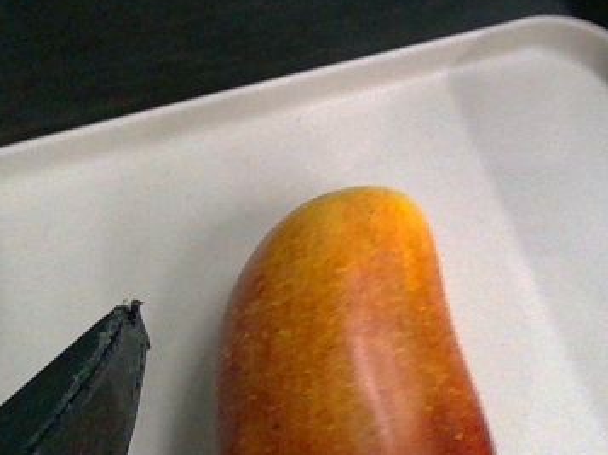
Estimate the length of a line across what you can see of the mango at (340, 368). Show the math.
Physical span ≈ 5.7 cm
Edge pixels: (218, 368), (465, 368)
Span in pixels = 465 - 218 = 247 px
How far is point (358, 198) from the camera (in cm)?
17.8
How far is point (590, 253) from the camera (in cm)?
21.7
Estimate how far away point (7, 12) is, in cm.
25.6
